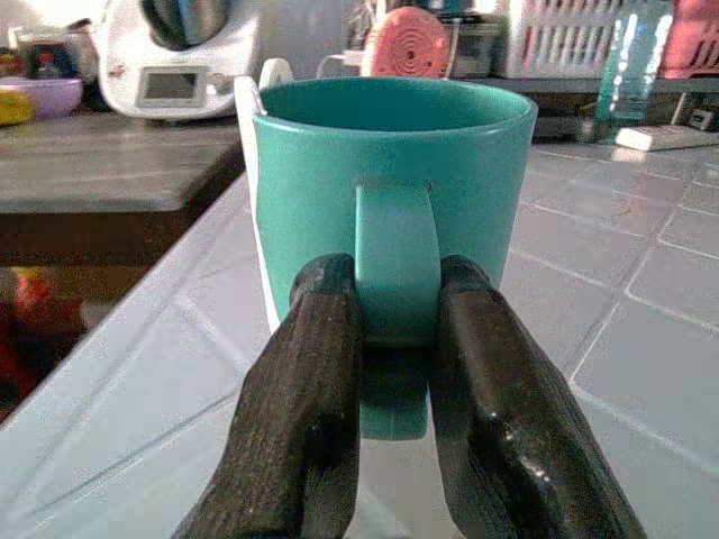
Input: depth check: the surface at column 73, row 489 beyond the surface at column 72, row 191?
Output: no
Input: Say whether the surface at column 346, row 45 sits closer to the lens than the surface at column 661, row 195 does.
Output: no
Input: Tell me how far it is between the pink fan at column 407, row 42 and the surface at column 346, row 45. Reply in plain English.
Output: They're about 29.3 cm apart.
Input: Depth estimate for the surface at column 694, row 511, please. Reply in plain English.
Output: Depth: 15.1 cm.
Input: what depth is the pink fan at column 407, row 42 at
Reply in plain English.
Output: The pink fan at column 407, row 42 sits about 67.5 cm away.
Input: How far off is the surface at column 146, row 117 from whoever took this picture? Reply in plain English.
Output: Estimated at 79.4 cm.
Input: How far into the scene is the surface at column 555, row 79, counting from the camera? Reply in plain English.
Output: 73.4 cm from the camera.
